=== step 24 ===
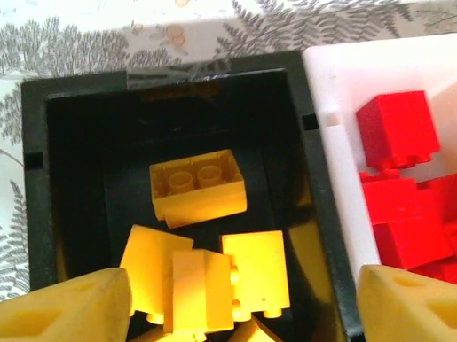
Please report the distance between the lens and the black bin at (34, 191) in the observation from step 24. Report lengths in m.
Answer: 0.132
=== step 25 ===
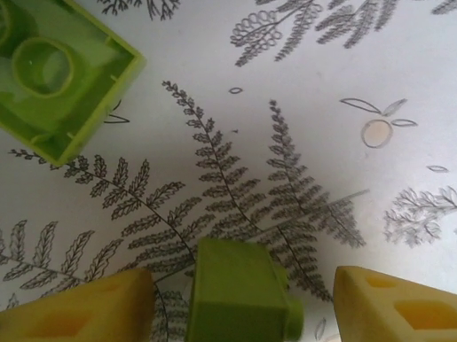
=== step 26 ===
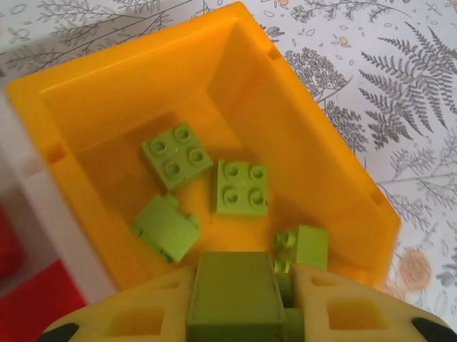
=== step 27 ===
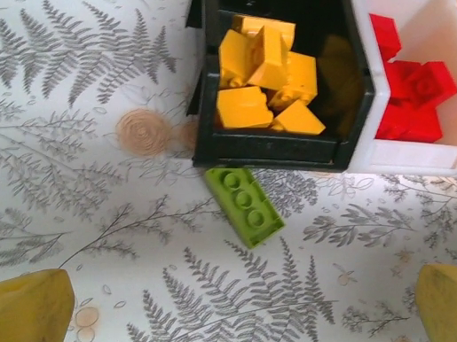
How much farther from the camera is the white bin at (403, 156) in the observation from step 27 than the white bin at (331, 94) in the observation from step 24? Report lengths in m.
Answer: 0.124
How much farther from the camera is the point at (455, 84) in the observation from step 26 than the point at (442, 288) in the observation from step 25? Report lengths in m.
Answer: 0.213
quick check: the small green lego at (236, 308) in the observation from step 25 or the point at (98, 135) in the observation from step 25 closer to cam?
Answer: small green lego at (236, 308) in the observation from step 25
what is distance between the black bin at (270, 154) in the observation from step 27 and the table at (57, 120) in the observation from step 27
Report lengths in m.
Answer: 0.154
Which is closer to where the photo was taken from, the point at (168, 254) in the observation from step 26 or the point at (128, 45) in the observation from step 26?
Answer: point at (128, 45) in the observation from step 26
